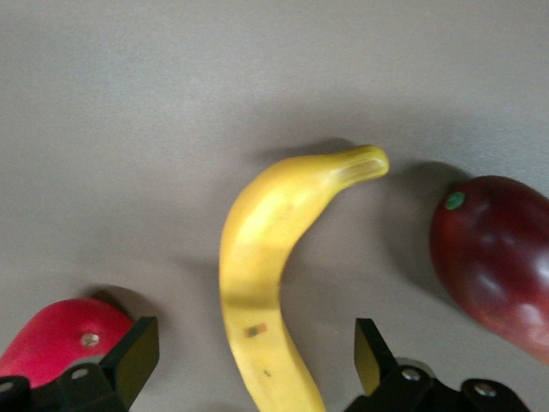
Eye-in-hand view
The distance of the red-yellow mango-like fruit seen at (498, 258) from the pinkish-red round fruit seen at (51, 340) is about 0.214 m.
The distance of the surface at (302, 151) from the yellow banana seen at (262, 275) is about 0.071 m.
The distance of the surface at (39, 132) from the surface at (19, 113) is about 0.014 m.
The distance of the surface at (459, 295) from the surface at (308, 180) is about 0.090 m.
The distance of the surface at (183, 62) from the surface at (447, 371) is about 0.245 m.
